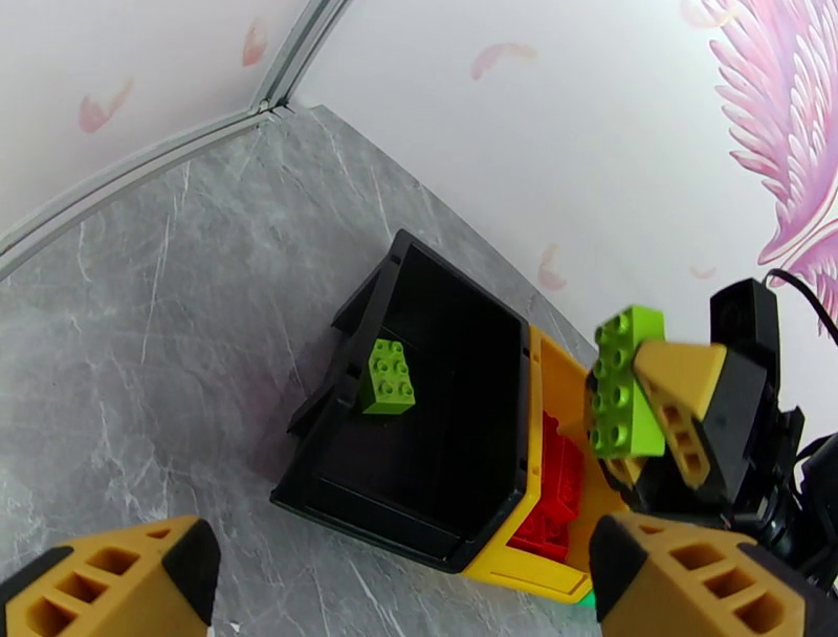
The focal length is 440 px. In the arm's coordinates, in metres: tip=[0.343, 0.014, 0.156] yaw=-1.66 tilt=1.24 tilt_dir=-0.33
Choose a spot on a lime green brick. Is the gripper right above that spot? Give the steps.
Lime green brick: pixel (626, 430)
Where the gripper would land: (242, 576)
Offset right in the picture ≈ 0.099 m
Offset up in the picture ≈ 0.049 m
Picture right, in the arm's axes = (cos(yaw), sin(yaw)) = (cos(-1.66), sin(-1.66)) = (-0.089, -0.996)
Picture up, in the arm's axes = (-sin(yaw), cos(yaw)) = (0.996, -0.089)
Move = offset right × picture right + offset up × picture up = 0.099 × (-0.089, -0.996) + 0.049 × (0.996, -0.089) = (0.040, -0.103) m
Goal = tip + move = (0.343, 0.014) + (0.040, -0.103) = (0.383, -0.089) m
Length of the move = √(0.040² + (-0.103)²) = 0.110 m
Lined up (within 0.02 m)? 0.110 ≥ 0.02, so no
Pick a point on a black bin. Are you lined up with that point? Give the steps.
Black bin: pixel (423, 483)
Where the gripper would land: (242, 576)
Offset right in the picture ≈ 0.113 m
Offset up in the picture ≈ 0.078 m
Picture right, in the arm's axes = (cos(yaw), sin(yaw)) = (cos(-1.66), sin(-1.66)) = (-0.089, -0.996)
Picture up, in the arm's axes = (-sin(yaw), cos(yaw)) = (0.996, -0.089)
Move = offset right × picture right + offset up × picture up = 0.113 × (-0.089, -0.996) + 0.078 × (0.996, -0.089) = (0.068, -0.119) m
Goal = tip + move = (0.343, 0.014) + (0.068, -0.119) = (0.411, -0.105) m
Length of the move = √(0.068² + (-0.119)²) = 0.137 m
Lined up (within 0.02 m)? 0.137 ≥ 0.02, so no
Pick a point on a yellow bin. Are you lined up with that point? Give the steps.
Yellow bin: pixel (556, 376)
Where the gripper would land: (242, 576)
Offset right in the picture ≈ 0.203 m
Offset up in the picture ≈ 0.164 m
Picture right, in the arm's axes = (cos(yaw), sin(yaw)) = (cos(-1.66), sin(-1.66)) = (-0.089, -0.996)
Picture up, in the arm's axes = (-sin(yaw), cos(yaw)) = (0.996, -0.089)
Move = offset right × picture right + offset up × picture up = 0.203 × (-0.089, -0.996) + 0.164 × (0.996, -0.089) = (0.145, -0.217) m
Goal = tip + move = (0.343, 0.014) + (0.145, -0.217) = (0.488, -0.203) m
Length of the move = √(0.145² + (-0.217)²) = 0.261 m
Lined up (within 0.02 m)? 0.261 ≥ 0.02, so no
